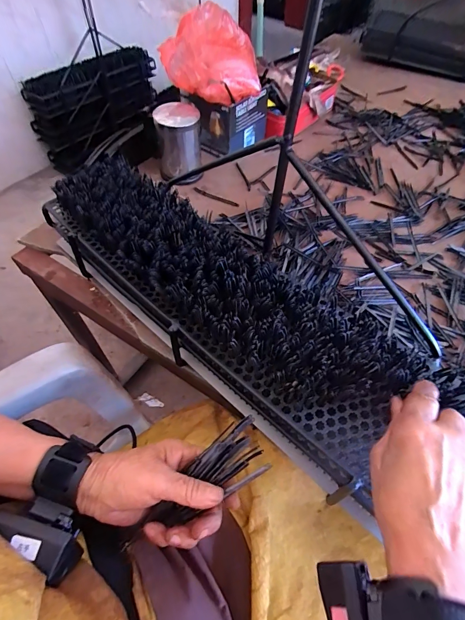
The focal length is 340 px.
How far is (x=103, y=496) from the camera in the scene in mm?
256

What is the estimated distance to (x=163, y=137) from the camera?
62.8cm

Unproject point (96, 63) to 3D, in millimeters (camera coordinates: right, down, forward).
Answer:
(-566, -1028, 1448)

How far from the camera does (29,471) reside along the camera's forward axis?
0.26 meters

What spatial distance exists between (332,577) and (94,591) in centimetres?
17.4

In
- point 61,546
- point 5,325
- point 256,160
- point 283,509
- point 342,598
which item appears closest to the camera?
point 342,598

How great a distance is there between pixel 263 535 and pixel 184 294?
0.845 ft

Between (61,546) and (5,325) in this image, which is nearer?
(61,546)

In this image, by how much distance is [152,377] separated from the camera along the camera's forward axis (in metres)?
1.01

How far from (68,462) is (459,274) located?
590 millimetres

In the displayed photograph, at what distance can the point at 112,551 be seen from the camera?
275 mm

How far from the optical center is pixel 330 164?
0.72 metres

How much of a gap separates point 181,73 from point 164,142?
0.374ft

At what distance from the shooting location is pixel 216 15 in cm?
58.4

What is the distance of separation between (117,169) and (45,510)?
0.42 m

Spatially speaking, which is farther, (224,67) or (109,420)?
(224,67)

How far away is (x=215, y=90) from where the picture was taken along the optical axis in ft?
2.06

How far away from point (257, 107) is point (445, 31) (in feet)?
2.01

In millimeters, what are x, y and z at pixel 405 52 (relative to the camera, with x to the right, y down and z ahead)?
(479, -711, 945)

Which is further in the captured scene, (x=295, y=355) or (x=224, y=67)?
(x=224, y=67)

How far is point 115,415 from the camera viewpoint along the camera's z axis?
1.472ft

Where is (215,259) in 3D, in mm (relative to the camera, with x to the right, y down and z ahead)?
(-18, -54, 370)

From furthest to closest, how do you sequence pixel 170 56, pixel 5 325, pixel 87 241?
1. pixel 5 325
2. pixel 170 56
3. pixel 87 241
